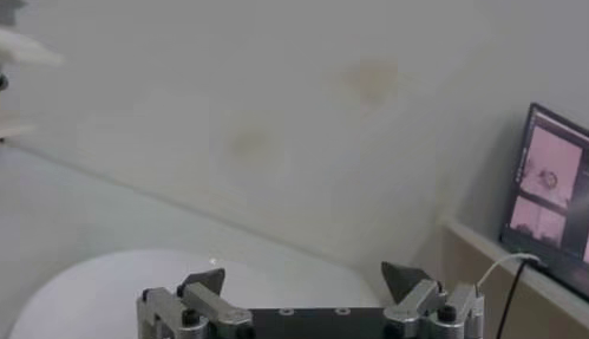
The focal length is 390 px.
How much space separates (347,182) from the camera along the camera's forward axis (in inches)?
27.31

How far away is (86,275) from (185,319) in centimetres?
24.7

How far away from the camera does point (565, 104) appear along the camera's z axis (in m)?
0.736

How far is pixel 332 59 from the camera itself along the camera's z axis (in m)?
0.647

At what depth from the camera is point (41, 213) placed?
0.451m

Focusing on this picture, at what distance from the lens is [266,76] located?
2.083 feet

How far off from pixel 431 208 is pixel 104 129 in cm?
58.7

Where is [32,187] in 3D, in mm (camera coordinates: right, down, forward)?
(-345, 23, 500)

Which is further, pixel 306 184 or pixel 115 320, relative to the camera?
pixel 306 184

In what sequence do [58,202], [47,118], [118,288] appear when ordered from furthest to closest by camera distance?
[47,118]
[58,202]
[118,288]

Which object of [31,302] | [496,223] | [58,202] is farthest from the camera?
[496,223]

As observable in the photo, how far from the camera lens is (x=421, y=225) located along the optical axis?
73.6cm

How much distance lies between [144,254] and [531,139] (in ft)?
2.146

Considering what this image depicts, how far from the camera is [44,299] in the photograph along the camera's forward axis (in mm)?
289

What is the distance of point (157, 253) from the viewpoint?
419mm

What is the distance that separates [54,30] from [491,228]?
0.831m

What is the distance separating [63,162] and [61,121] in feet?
0.212

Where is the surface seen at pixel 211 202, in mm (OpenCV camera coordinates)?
(-140, 56, 657)

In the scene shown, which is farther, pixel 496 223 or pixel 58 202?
pixel 496 223

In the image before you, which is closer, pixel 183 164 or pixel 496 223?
pixel 183 164

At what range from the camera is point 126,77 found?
0.600 meters

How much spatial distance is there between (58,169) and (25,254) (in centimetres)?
25.4

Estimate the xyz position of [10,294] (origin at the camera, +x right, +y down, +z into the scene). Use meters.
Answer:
(-0.236, 0.103, 0.311)
